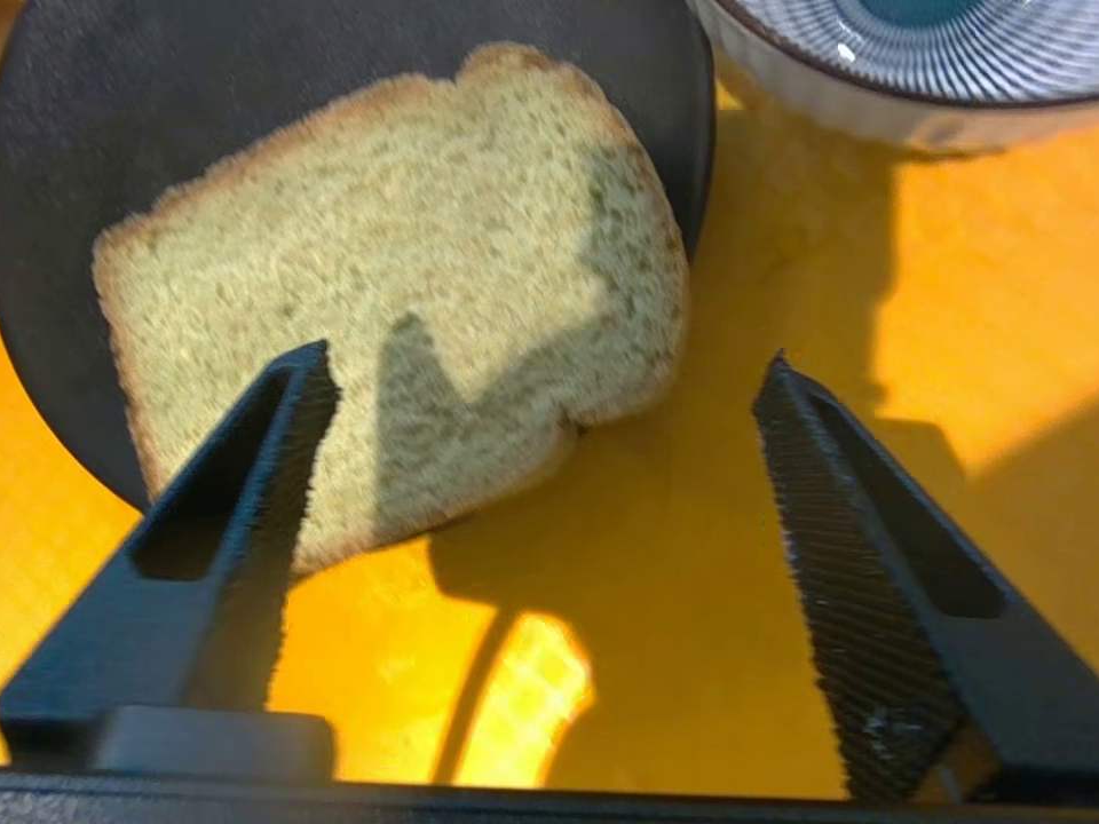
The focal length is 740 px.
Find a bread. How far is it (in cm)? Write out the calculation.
Location: (439, 230)
Edges: (131, 431), (660, 187)
Span in the image = √((660 − 131)² + (431 − 187)²) = 583 px
Physical span ≈ 13.3 cm
Depth = focal length × physical span / span in the image = 740 × 13.3 / 583 = 16.9 cm
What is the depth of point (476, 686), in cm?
18.7
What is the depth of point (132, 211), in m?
0.192
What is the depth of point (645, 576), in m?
0.178
